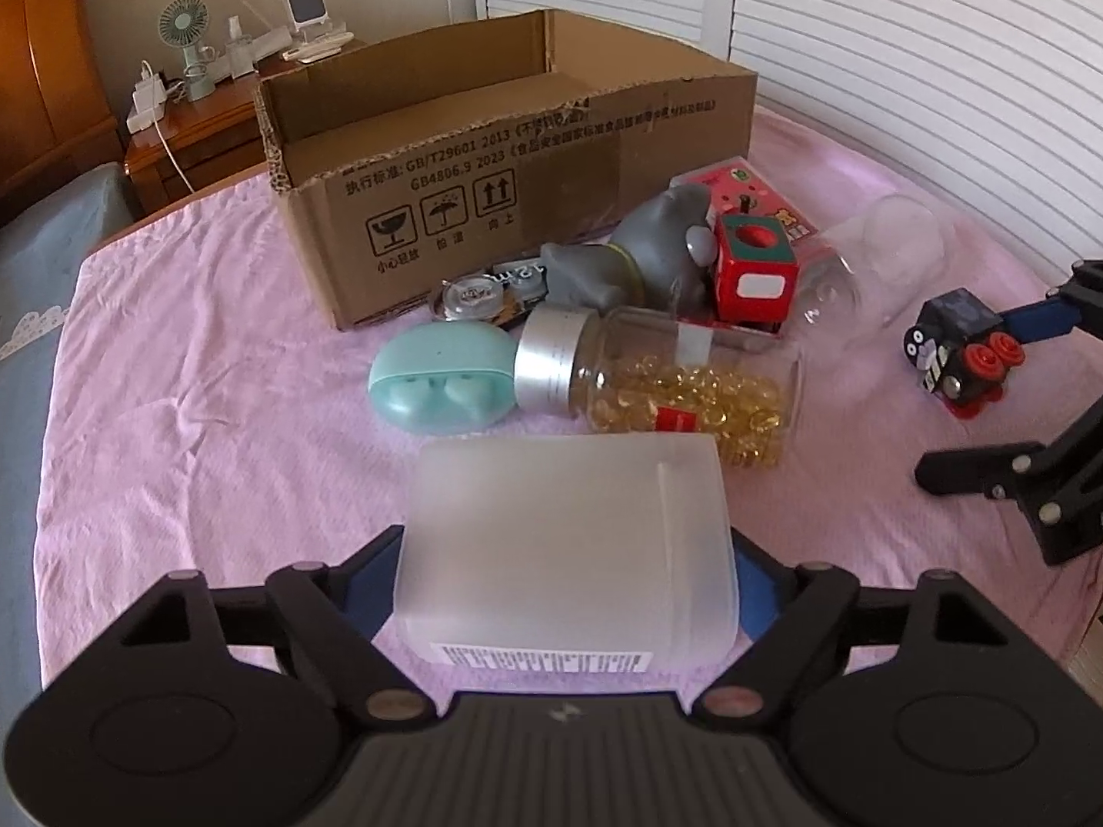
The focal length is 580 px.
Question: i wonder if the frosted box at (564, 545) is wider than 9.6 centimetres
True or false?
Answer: False

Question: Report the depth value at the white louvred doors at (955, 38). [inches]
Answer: About 14.4 inches

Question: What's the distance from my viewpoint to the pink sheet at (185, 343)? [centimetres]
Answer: About 24.8 centimetres

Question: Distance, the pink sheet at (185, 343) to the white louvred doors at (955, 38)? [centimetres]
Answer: About 65.6 centimetres

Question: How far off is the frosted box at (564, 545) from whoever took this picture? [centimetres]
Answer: About 12.6 centimetres

